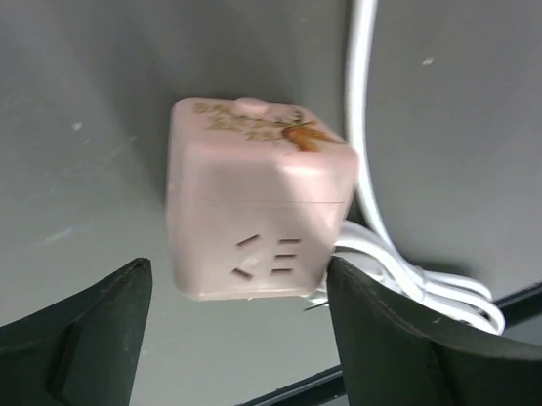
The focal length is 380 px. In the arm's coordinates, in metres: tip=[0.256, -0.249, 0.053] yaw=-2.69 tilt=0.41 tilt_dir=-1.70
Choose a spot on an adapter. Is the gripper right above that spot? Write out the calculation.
Adapter: pixel (262, 177)
Where the gripper would land: (237, 266)
Error right in the picture ≈ 0.003 m
Error up in the picture ≈ 0.046 m
Picture right, in the arm's axes = (cos(yaw), sin(yaw)) = (cos(-2.69), sin(-2.69)) = (-0.900, -0.436)
Picture up, in the arm's axes = (-sin(yaw), cos(yaw)) = (0.436, -0.900)
Move = error right * picture right + error up * picture up = 0.003 * (-0.900, -0.436) + 0.046 * (0.436, -0.900) = (0.017, -0.043) m
New position = tip + move = (0.256, -0.249) + (0.017, -0.043) = (0.273, -0.292) m
Distance to move = sqrt(0.017^2 + (-0.043)^2) = 0.046 m
Lined up (within 0.02 m)? 0.046 >= 0.02, so no
